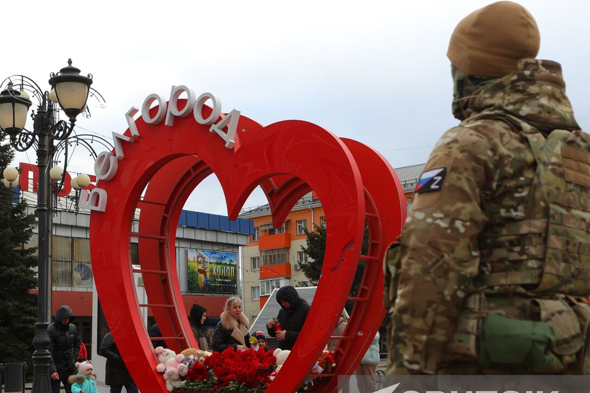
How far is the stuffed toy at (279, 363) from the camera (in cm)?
858.6
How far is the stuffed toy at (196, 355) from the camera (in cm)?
902.3
